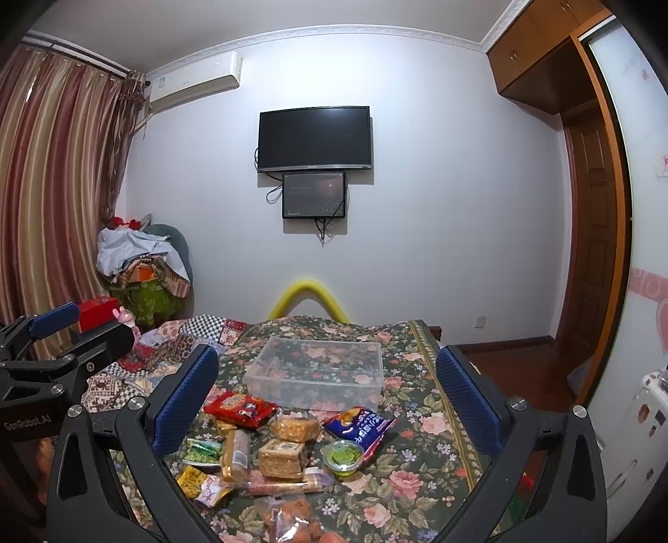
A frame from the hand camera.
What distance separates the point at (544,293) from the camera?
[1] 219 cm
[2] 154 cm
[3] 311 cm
[2] 154 cm
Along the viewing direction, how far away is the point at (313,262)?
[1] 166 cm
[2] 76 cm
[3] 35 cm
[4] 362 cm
[1] 166 cm
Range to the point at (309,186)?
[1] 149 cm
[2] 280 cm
[1] 149 cm
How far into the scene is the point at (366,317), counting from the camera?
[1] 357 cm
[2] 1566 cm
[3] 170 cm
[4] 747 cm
[3] 170 cm
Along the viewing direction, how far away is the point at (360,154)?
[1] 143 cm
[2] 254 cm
[1] 143 cm
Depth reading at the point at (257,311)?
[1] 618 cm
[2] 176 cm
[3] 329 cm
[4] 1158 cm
[2] 176 cm
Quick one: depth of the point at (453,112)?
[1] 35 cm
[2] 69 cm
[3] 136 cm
[3] 136 cm
